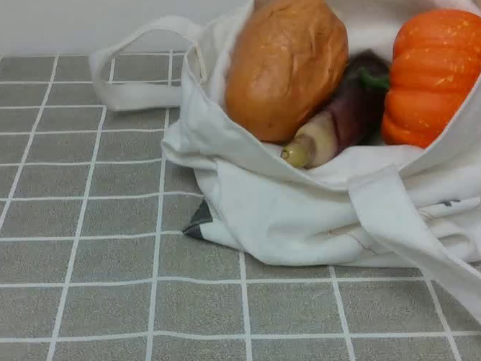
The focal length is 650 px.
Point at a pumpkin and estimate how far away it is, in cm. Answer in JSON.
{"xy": [289, 58], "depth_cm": 36.2}
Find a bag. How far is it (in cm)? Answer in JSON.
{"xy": [401, 205], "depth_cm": 29.3}
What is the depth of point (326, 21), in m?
0.380
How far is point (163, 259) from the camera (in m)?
0.361
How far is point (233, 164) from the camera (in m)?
0.350
